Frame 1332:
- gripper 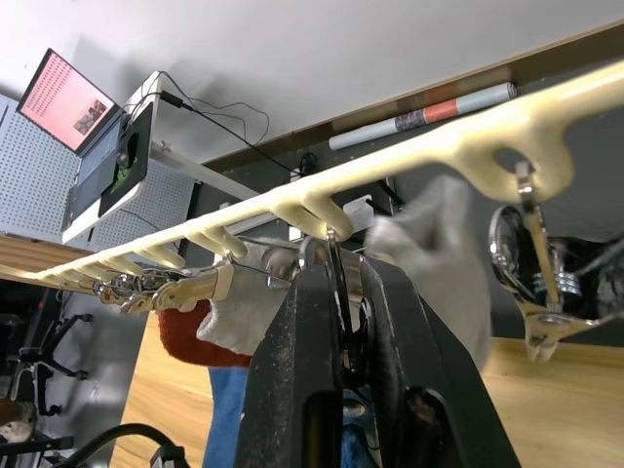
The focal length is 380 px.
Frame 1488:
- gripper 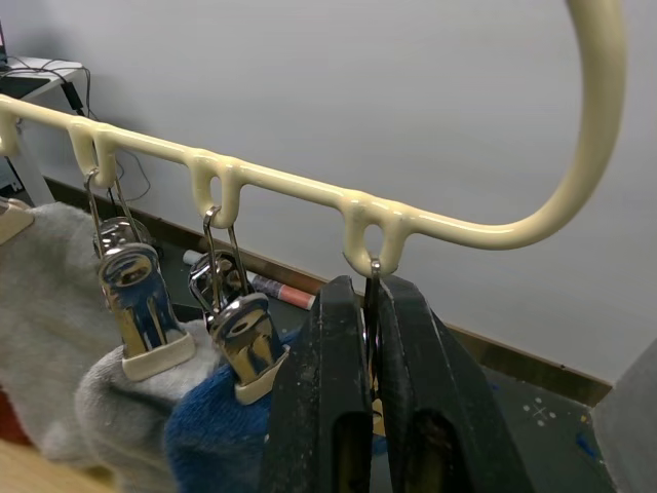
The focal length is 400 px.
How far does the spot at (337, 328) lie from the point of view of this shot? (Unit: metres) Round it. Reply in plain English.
Close to 0.07 m.
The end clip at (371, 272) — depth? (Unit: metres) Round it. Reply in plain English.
About 0.09 m from the camera.
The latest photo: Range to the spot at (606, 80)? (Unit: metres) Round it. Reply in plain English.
That's 0.07 m.
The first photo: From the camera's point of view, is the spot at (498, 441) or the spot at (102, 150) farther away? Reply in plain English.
The more distant is the spot at (102, 150).
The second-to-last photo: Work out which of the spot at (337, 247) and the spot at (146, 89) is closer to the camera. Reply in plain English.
The spot at (337, 247) is nearer the lens.
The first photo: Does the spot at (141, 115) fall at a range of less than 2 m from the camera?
yes
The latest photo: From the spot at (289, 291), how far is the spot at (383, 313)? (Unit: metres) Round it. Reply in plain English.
About 1.00 m, straight-line.
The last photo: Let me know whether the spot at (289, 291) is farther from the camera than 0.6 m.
yes
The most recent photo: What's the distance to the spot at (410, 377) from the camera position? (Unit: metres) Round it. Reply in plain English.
Estimated at 0.06 m.
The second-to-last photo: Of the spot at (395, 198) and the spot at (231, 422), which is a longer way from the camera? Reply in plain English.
That's the spot at (395, 198).
